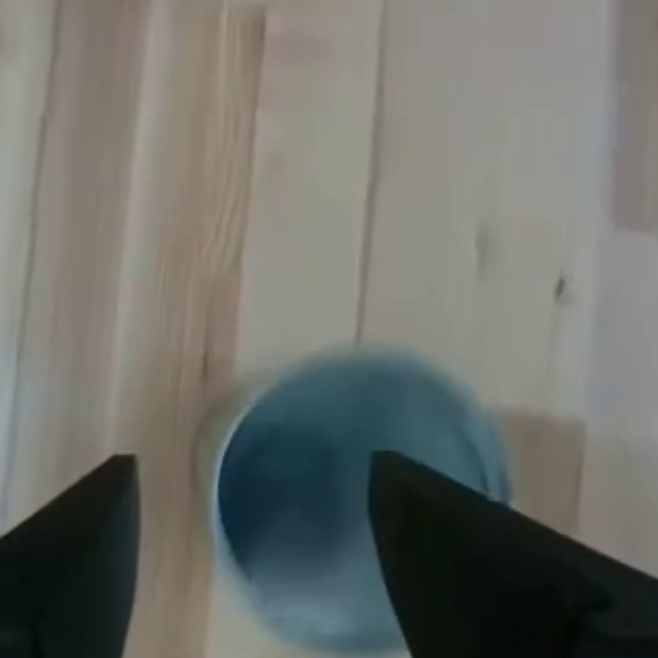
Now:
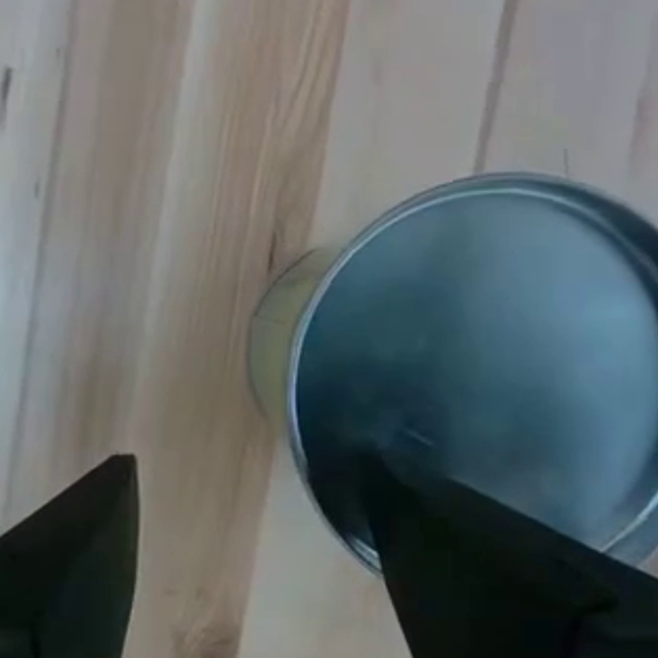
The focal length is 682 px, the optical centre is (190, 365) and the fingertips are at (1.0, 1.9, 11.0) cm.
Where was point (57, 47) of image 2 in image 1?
[25, 211]
